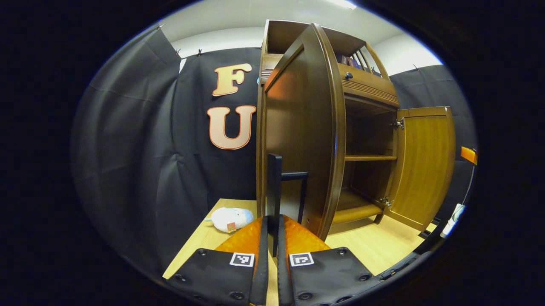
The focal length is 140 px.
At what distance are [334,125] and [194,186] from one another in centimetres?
92.0

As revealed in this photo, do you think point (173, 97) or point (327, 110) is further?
point (173, 97)

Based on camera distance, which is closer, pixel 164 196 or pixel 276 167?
pixel 276 167

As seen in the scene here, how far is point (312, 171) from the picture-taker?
157mm

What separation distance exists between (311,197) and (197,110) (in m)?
0.894

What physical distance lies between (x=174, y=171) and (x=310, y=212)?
2.823 feet

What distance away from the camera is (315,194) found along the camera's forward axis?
14.8 cm

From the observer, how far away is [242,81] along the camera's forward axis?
757 mm

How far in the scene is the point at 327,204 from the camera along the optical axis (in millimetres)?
127

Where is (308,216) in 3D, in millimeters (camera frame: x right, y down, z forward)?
(48, 94, 159)

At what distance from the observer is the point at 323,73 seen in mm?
121

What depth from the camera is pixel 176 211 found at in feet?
2.207

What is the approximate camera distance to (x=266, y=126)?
14.39 inches

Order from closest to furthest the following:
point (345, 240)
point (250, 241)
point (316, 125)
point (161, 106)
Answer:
point (250, 241), point (316, 125), point (345, 240), point (161, 106)

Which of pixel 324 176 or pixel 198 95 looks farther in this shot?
pixel 198 95

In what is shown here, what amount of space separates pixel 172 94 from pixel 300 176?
97.9 cm

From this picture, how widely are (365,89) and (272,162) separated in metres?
0.405

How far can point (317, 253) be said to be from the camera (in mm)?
64

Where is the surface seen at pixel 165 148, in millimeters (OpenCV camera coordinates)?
(-648, -46, 649)

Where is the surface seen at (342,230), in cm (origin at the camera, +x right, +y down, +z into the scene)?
(32.6, 39.7, 46.8)

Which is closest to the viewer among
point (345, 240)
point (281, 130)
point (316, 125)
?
point (316, 125)

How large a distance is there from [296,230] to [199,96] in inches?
37.70

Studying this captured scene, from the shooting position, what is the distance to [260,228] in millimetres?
116
